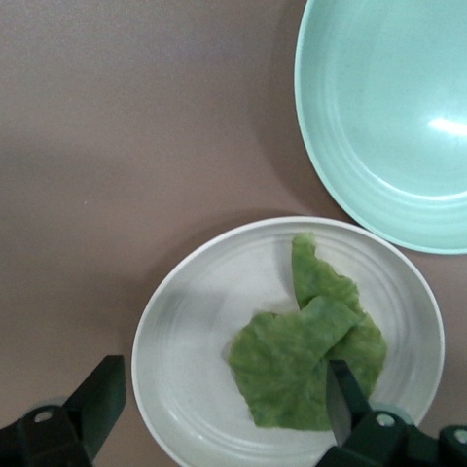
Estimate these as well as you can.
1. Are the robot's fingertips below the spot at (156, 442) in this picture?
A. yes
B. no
B. no
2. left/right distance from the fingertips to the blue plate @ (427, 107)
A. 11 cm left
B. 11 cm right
B. 11 cm right
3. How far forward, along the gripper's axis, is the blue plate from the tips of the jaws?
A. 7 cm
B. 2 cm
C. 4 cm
A. 7 cm
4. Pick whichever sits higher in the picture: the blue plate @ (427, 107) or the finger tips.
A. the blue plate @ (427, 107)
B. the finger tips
A. the blue plate @ (427, 107)
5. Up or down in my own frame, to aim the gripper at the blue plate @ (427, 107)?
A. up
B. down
A. up
